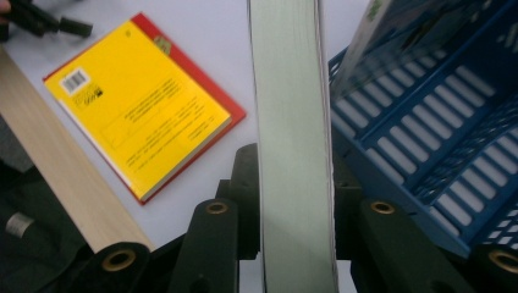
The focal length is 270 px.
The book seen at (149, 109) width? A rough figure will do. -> ~172 millimetres
